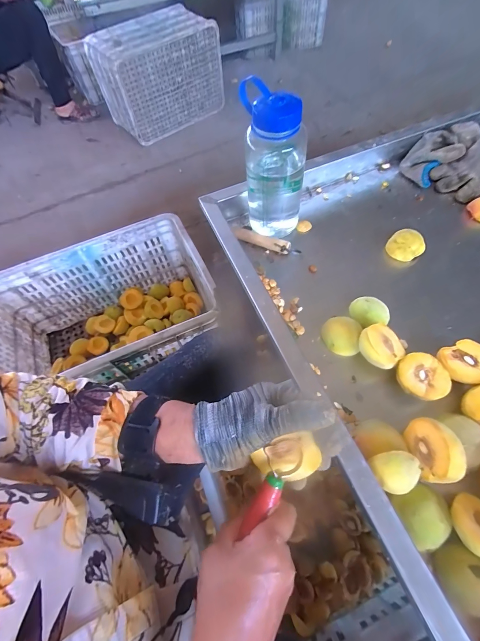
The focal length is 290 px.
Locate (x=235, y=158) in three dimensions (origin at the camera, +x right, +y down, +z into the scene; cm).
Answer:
(-2.3, -75.5, 135.4)

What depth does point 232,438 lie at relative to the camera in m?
0.239

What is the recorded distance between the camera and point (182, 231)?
0.746 metres

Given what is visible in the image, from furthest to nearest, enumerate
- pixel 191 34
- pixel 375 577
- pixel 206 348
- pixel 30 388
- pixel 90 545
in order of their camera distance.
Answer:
pixel 191 34 → pixel 375 577 → pixel 206 348 → pixel 30 388 → pixel 90 545

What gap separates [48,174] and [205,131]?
0.748 metres

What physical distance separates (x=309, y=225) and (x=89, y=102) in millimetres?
1716

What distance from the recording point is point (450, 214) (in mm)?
546

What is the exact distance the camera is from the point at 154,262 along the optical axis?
0.888 meters

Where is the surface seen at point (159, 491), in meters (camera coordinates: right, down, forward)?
(-0.068, 0.145, 0.247)

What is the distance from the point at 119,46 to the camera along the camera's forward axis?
115.5cm

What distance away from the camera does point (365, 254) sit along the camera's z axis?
52.0cm

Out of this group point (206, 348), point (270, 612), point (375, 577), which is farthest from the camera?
point (375, 577)

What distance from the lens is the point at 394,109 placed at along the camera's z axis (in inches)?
64.29

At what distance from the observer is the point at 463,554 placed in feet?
0.955

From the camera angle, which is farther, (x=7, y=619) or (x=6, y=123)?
(x=6, y=123)

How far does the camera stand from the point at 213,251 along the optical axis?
1.056 m

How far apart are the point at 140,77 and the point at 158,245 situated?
88.3 cm

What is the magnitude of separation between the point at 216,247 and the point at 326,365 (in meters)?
0.744

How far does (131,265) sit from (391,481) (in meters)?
0.797

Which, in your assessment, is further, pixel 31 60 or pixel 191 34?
pixel 31 60

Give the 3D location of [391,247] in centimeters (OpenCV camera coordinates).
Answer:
(26.0, -12.6, 49.8)

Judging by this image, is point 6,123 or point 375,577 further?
point 6,123

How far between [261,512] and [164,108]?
5.316 feet
